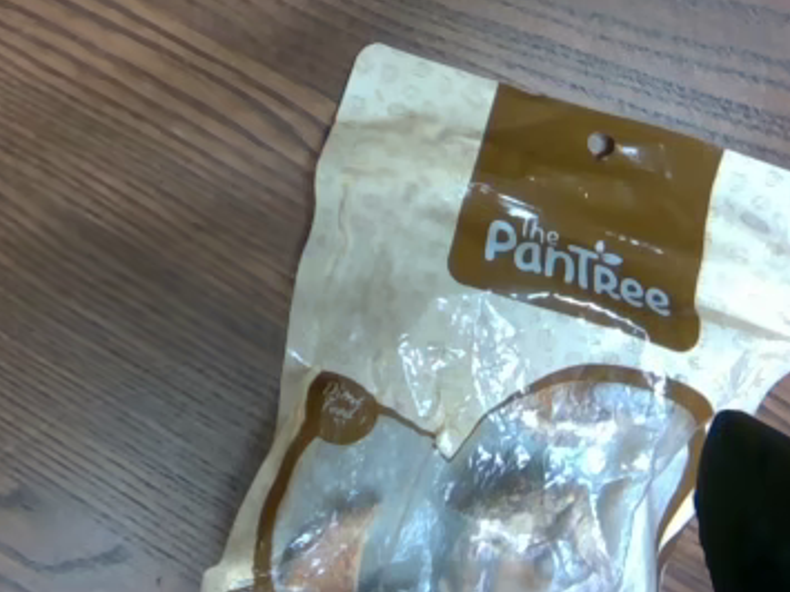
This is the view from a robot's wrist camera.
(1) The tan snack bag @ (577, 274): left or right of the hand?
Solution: From what I can see, right.
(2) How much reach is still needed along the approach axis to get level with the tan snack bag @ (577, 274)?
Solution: Roughly 98 mm ahead of the tips.
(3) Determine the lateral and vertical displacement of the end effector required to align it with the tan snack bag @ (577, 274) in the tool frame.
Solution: Move the gripper 75 mm right and 34 mm down.
